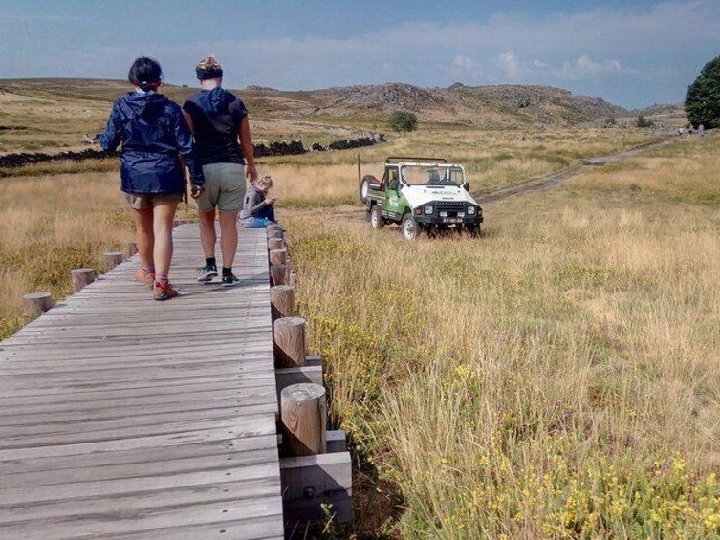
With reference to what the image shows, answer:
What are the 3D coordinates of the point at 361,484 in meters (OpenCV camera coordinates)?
(0.01, 1.36, 3.47)

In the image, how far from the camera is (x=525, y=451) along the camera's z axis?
9.90 ft

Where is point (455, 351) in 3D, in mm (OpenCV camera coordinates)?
(924, 784, 5230)

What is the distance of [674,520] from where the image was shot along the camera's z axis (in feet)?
8.69

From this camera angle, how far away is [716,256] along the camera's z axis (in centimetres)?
987

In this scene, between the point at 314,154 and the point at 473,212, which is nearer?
the point at 473,212

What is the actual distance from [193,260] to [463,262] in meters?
5.07

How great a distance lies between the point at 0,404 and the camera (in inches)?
120

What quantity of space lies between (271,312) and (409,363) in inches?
54.9

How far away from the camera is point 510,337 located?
5.70 meters

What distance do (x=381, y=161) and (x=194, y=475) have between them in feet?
120

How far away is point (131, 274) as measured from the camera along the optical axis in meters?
6.42

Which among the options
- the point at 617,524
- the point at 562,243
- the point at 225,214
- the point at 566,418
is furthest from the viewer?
the point at 562,243

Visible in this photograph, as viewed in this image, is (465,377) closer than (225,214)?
Yes

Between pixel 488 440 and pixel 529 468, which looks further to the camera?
pixel 488 440

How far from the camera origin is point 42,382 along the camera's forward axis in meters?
3.35

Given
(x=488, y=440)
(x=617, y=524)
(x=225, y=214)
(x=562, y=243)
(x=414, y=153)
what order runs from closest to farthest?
(x=617, y=524)
(x=488, y=440)
(x=225, y=214)
(x=562, y=243)
(x=414, y=153)

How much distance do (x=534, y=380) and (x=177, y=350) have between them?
109 inches

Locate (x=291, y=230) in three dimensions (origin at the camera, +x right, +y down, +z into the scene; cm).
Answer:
(-155, -89, 1236)

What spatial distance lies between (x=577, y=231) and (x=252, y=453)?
43.7 feet

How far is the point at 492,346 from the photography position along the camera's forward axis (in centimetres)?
502

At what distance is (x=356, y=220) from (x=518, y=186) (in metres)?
13.0

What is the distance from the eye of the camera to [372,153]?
46739 mm
